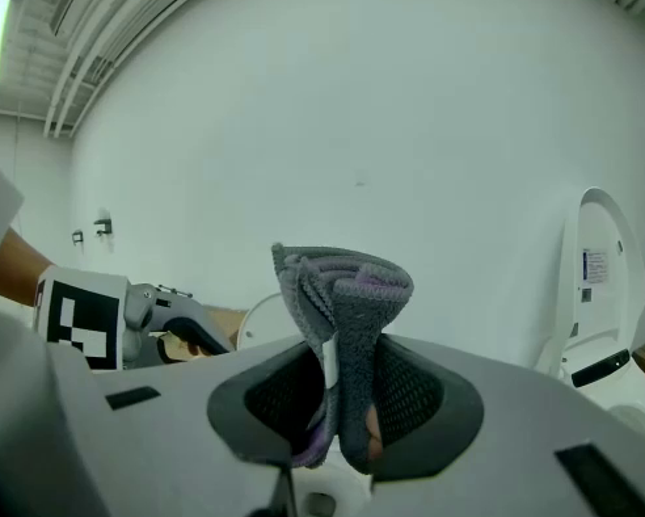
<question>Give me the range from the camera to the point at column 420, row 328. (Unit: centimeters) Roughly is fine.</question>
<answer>53</answer>
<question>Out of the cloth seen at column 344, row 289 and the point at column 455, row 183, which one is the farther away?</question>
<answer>point at column 455, row 183</answer>
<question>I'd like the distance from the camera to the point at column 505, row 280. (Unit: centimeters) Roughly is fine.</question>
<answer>43</answer>
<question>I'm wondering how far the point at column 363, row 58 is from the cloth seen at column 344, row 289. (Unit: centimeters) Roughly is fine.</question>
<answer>71</answer>
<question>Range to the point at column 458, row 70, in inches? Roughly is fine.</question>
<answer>13</answer>
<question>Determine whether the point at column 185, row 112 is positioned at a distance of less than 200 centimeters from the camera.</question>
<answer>yep</answer>
